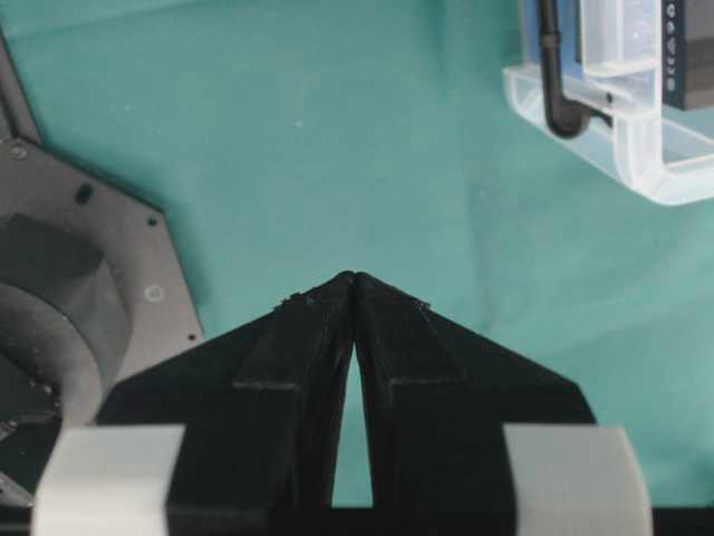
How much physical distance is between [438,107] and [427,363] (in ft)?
1.12

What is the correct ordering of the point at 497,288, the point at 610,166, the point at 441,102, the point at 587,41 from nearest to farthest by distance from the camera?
the point at 587,41 → the point at 610,166 → the point at 441,102 → the point at 497,288

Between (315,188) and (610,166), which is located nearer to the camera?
(610,166)

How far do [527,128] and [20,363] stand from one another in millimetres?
318

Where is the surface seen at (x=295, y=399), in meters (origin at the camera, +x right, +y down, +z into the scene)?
(-0.007, 0.018, 0.095)

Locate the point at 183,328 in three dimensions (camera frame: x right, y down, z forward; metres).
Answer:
(-0.102, 0.042, 0.448)

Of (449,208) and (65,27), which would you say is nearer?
(65,27)

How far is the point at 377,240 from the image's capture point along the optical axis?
451mm

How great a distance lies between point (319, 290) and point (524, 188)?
33.5 cm

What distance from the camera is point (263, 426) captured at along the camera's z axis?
9.0 cm

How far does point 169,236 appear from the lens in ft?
1.38

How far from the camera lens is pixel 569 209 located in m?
0.46

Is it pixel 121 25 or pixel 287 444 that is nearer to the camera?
pixel 287 444

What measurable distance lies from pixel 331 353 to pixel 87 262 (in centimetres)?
33.1

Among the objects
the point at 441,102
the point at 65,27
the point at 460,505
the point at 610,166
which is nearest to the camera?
the point at 460,505

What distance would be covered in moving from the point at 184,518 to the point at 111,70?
1.151 ft

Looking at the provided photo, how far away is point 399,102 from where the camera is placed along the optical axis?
0.42 meters

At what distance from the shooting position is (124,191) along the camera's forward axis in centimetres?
40.6

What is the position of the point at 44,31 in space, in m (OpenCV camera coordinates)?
(-0.158, -0.121, 0.371)

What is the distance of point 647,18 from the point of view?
0.855 feet

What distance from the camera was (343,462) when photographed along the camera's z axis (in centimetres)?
51.9

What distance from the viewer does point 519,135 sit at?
1.436 ft

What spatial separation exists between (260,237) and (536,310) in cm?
19.9
